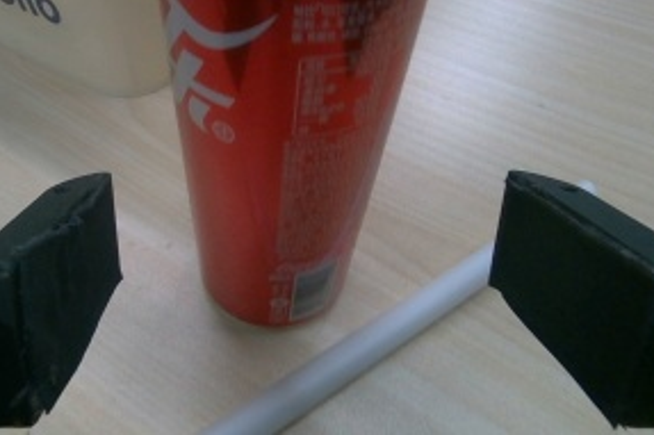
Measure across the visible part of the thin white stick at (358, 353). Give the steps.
Real size ≈ 1.2 cm
Edge pixels: (348, 337), (368, 367)
Apparent size = √((368 − 348)² + (367 − 337)²) = 36 px
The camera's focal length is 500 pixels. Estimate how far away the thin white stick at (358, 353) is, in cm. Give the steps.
Distance = focal length × real size ÷ apparent size = 500 × 1.2 ÷ 36 = 16.7 cm
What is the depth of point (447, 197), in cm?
22.0
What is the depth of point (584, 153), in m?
0.239
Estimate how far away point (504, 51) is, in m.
0.291
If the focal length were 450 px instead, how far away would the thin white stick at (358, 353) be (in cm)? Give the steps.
Distance = focal length × real size ÷ apparent size = 450 × 1.2 ÷ 36 = 15.0 cm
